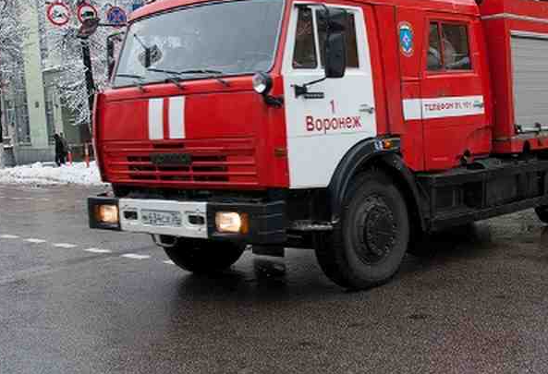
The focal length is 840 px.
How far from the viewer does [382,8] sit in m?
7.81

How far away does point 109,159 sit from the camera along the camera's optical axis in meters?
8.15

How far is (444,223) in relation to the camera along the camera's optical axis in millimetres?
8347

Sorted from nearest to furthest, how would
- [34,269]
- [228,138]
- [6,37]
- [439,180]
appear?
[228,138] < [439,180] < [34,269] < [6,37]

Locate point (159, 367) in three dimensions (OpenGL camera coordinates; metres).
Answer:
(-0.76, -1.21, -5.75)

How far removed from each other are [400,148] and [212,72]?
1.93 meters

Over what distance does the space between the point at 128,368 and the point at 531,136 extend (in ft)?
18.7

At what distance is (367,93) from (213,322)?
8.01 ft

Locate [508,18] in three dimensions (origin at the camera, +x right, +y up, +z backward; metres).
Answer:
(2.62, 1.88, -9.14)

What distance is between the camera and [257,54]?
7.01 meters

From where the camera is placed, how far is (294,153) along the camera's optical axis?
22.5 ft

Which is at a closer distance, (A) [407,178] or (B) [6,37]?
(A) [407,178]

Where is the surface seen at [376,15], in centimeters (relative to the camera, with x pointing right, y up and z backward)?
(95, 160, -774)

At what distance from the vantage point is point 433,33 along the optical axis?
8.41 metres

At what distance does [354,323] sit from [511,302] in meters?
1.38

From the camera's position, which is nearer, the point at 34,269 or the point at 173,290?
the point at 173,290

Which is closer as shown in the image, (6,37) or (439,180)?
(439,180)

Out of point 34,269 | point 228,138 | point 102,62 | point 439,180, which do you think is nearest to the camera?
point 228,138

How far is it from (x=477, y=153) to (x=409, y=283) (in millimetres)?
1941

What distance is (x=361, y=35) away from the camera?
24.9 feet

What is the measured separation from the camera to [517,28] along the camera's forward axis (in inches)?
365

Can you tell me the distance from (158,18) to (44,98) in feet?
139

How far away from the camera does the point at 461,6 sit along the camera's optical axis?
8.83m
